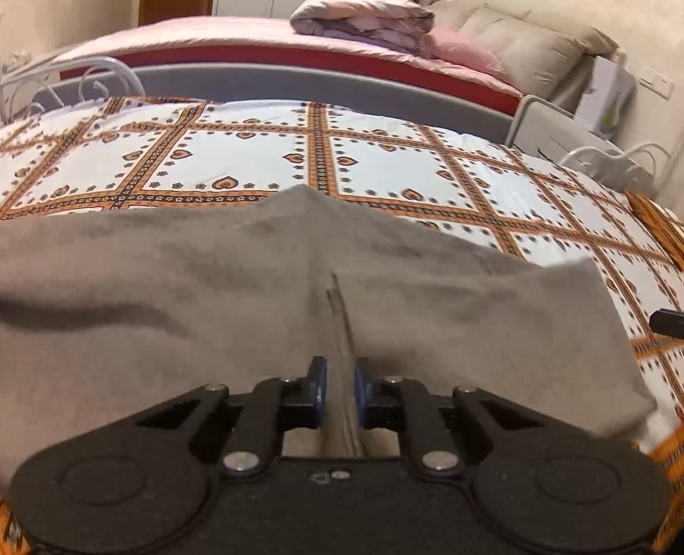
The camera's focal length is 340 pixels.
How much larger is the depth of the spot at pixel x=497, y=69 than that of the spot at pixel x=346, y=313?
About 93.5 cm further away.

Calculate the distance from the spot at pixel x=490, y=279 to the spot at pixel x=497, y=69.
roughly 136.1 cm

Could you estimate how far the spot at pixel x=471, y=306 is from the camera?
22.2 cm or so.

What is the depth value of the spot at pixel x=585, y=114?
I'd estimate 98.2 cm.

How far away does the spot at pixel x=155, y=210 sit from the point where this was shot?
Its depth is about 23.2 cm.

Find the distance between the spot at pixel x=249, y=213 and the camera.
24.8 cm, roughly.

